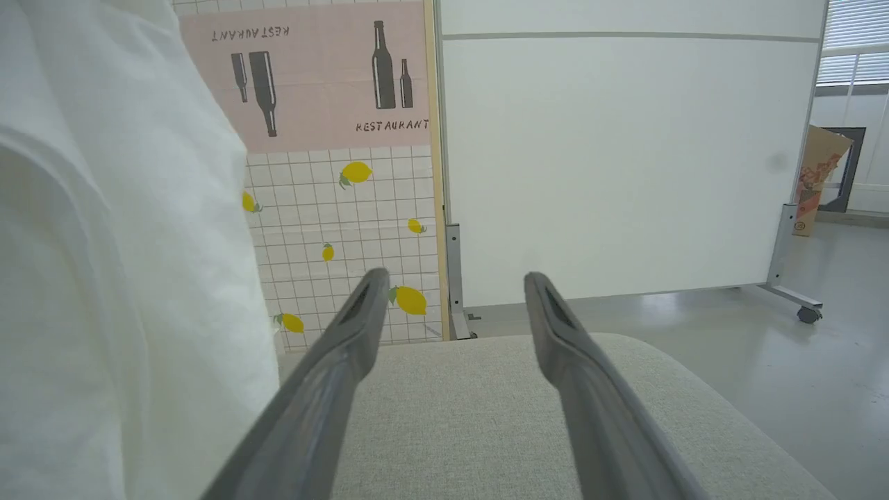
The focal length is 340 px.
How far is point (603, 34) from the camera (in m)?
0.927
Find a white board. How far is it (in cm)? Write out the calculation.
Pixel: (625, 137)
Opposite edges: (629, 37), (637, 292)
Size in pixels = sqrt((637 - 629)**2 + (292 - 37)**2) = 255 px
Actual size ~ 78.3 cm
Distance from the camera = focal length * actual size / size in pixels = 340 * 78.3 / 255 = 104.4 cm
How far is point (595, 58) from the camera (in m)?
0.944
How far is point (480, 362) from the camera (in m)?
0.407
